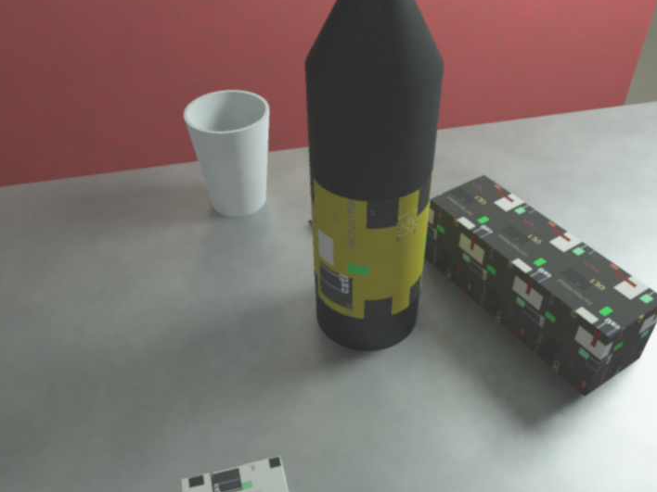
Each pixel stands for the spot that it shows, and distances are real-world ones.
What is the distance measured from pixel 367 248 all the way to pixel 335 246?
0.025 meters

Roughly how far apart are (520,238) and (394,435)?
189 mm

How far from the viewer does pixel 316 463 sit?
45.9 centimetres

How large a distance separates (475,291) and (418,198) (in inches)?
6.08

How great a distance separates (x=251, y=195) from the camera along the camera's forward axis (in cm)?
65.6

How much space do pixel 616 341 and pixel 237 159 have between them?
36.2 centimetres

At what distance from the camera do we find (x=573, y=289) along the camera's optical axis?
48.6cm

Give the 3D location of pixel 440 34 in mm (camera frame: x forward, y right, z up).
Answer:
(1061, 182, 344)

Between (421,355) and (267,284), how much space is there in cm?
15.6

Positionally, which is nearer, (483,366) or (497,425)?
(497,425)

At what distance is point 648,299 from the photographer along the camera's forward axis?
477mm

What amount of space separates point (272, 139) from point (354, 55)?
757mm

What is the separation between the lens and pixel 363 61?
14.83 inches

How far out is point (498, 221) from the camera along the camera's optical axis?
1.795ft

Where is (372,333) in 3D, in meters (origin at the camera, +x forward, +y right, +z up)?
(0.519, 0.035, -0.070)

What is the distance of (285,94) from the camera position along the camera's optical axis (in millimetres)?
1073

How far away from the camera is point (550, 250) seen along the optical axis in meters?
0.519

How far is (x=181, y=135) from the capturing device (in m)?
1.082

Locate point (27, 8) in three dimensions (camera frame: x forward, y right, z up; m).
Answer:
(0.906, -0.416, 0.328)
